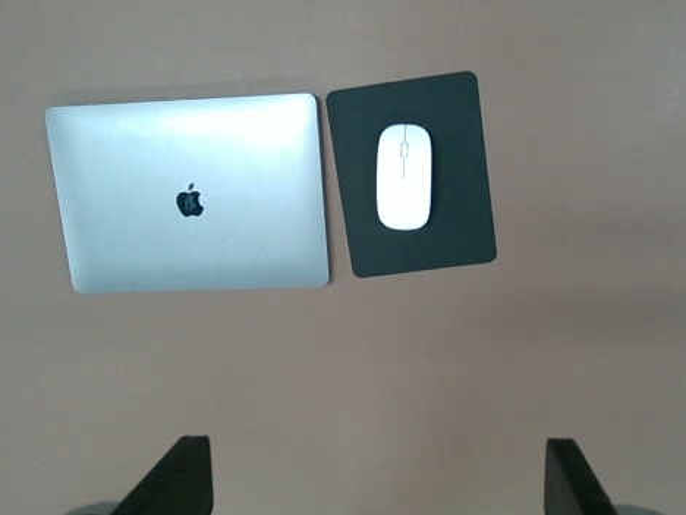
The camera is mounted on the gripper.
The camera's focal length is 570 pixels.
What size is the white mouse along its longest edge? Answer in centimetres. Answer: 11.3
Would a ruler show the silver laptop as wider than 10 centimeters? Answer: yes
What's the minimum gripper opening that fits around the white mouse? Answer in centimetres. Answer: 5.6
